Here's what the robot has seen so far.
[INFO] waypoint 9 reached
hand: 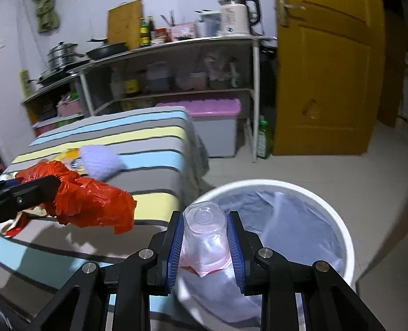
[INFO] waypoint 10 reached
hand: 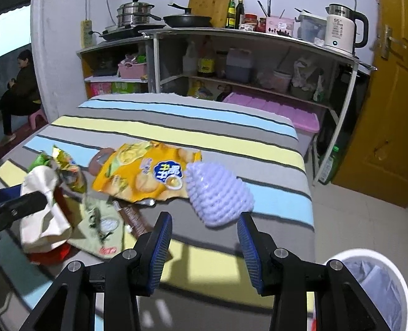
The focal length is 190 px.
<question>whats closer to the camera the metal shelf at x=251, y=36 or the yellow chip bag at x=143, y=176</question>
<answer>the yellow chip bag</answer>
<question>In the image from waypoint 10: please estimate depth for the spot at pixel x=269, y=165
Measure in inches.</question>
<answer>approx. 10.5 inches</answer>
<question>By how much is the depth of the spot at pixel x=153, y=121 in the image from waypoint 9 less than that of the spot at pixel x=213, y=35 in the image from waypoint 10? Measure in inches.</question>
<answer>22.3 inches</answer>
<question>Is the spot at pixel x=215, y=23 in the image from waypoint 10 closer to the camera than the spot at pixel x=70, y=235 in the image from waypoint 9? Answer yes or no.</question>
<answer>no</answer>
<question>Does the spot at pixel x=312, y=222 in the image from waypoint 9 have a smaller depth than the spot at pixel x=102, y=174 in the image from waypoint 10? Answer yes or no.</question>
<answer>no</answer>
